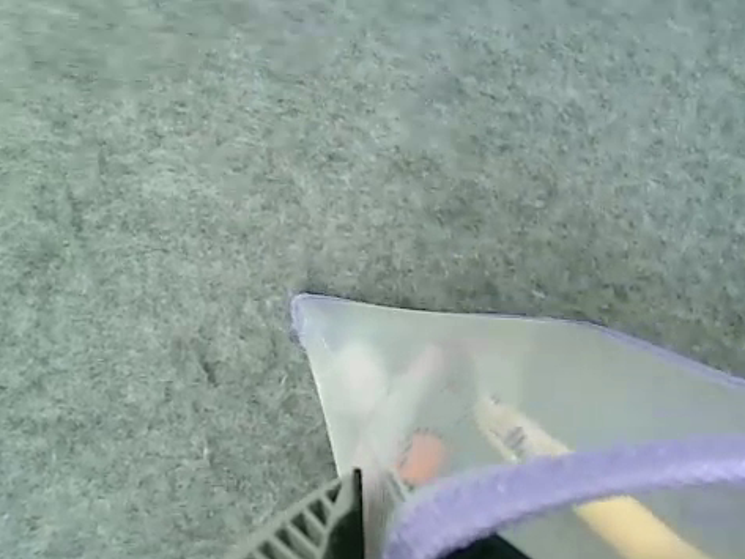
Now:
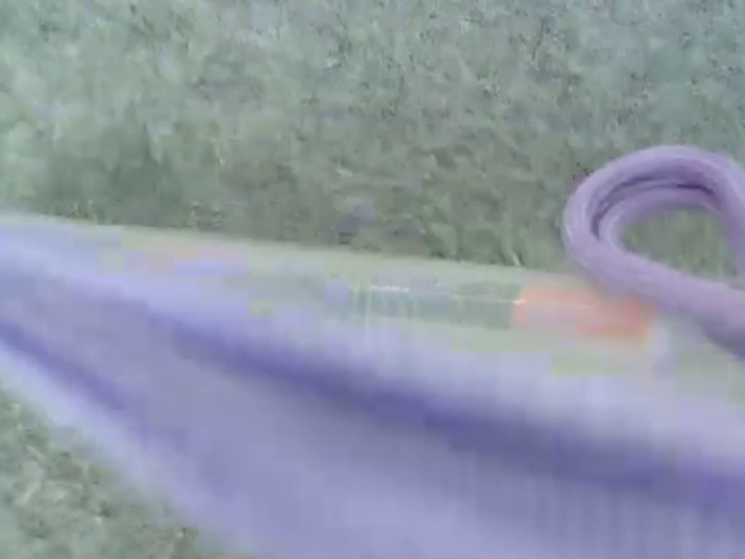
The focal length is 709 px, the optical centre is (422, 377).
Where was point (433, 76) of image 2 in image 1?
[619, 223]
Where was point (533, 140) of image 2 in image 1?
[695, 285]
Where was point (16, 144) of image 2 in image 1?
[297, 245]
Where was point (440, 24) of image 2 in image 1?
[630, 181]
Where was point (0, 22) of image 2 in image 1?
[299, 150]
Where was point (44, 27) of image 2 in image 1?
[330, 157]
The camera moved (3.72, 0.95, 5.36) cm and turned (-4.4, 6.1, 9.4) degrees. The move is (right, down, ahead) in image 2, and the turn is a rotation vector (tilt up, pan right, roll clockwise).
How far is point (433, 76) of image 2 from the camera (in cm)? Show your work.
Same point in image 1: (619, 223)
Lens distortion: small
Corrected for the turn = (619, 223) rotated by (4.4, -6.1, -9.4) degrees = (511, 145)
Shift in x = 511 - 433 = 78 px
Pixels from centre = 511 - 422 = 89 px
Depth = (focal length * move right - pixels from centre * move ahead) / shift = (709 * 3.72 - 89 * 5.36) / 78 = (2637.48 - 477.04) / 78 = 2160.44 / 78 = 27.7 cm
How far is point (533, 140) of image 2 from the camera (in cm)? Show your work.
Same point in image 1: (695, 285)
Lens distortion: small
Corrected for the turn = (695, 285) rotated by (4.4, -6.1, -9.4) degrees = (593, 196)
Shift in x = 593 - 533 = 60 px
Pixels from centre = 593 - 422 = 171 px
Depth = (focal length * move right - pixels from centre * move ahead) / shift = (709 * 3.72 - 171 * 5.36) / 60 = (2637.48 - 916.56) / 60 = 1720.92 / 60 = 28.7 cm
